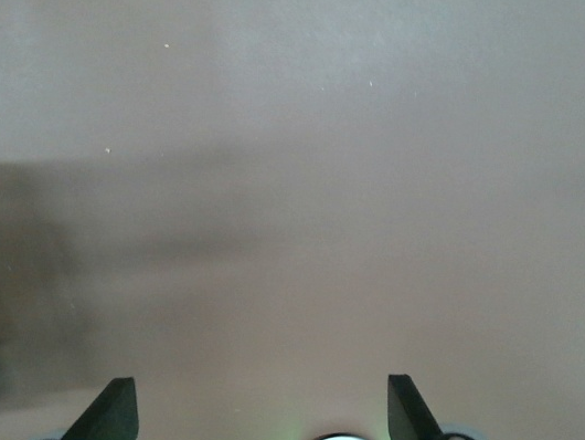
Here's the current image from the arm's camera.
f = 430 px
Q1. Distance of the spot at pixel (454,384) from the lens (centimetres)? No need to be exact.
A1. 67 cm

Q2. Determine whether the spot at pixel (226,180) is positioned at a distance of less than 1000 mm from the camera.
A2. yes

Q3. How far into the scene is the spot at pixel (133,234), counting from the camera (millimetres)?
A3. 589 mm

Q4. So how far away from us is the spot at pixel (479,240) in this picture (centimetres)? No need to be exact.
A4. 60 cm

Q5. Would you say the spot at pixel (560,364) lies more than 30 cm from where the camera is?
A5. yes

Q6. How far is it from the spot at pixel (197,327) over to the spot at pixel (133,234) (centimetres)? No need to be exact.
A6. 17 cm

